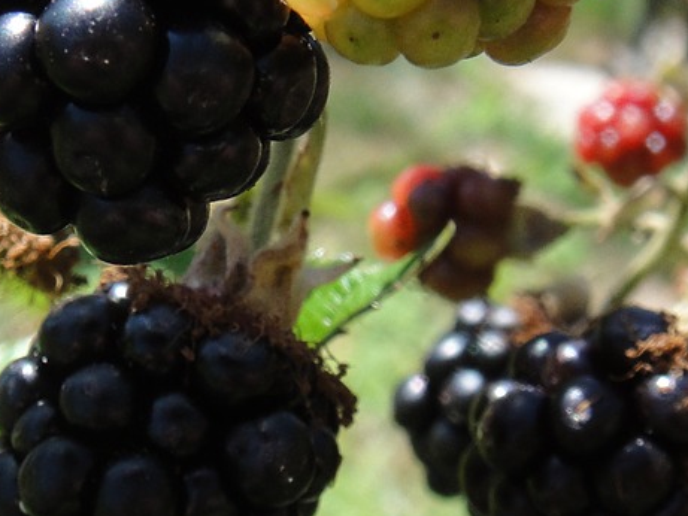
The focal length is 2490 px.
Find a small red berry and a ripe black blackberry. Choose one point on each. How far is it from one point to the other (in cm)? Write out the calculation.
Small red berry: at (632, 131), depth ≈ 21.8 cm
Ripe black blackberry: at (127, 48), depth ≈ 12.9 cm
Offset across the image ≈ 4.3 cm
Depth offset = 21.8 - 12.9 = 8.9 cm
Distance = sqrt(offset across the image^2 + depth offset^2) = sqrt(4.3^2 + 8.9^2) = 9.9 cm
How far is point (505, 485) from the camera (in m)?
0.167
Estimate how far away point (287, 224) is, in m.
0.158
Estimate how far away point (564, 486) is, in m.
0.161
